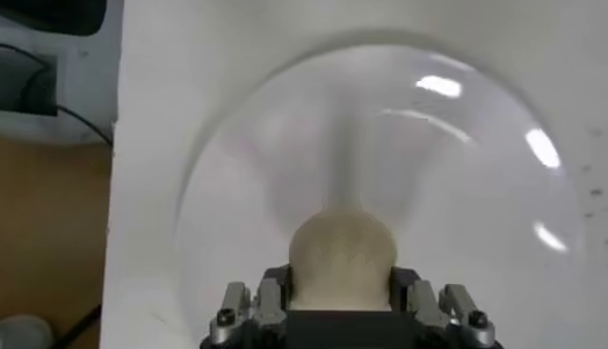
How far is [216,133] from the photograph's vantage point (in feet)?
0.934

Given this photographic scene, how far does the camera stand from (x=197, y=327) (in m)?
0.289

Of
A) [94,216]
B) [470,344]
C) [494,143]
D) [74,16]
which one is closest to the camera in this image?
[470,344]

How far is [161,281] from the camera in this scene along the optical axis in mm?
303

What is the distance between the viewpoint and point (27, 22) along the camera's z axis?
2.523ft

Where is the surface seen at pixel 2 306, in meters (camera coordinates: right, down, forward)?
(-0.821, 0.361, 1.067)

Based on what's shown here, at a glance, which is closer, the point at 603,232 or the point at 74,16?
the point at 603,232

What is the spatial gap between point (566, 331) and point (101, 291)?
3.644ft

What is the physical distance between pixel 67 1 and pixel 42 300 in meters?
0.788

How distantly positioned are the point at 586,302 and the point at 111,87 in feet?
2.849

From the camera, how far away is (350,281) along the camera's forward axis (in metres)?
0.211

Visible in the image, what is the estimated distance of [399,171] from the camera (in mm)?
305

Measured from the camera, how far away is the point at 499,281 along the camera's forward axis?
0.305m

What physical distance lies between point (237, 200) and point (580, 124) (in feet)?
0.951

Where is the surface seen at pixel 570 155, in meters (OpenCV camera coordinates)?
(0.223, -0.016, 0.312)

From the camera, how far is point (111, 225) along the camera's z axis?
303 millimetres

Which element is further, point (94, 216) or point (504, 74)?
point (94, 216)

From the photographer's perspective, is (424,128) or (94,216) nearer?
(424,128)

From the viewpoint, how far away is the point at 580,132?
312mm

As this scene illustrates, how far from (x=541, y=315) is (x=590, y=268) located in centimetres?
6.0

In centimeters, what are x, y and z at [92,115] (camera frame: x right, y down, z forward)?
(-44.6, -12.4, 83.2)

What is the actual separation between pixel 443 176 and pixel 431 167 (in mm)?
13

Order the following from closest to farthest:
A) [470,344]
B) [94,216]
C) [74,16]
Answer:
[470,344], [74,16], [94,216]
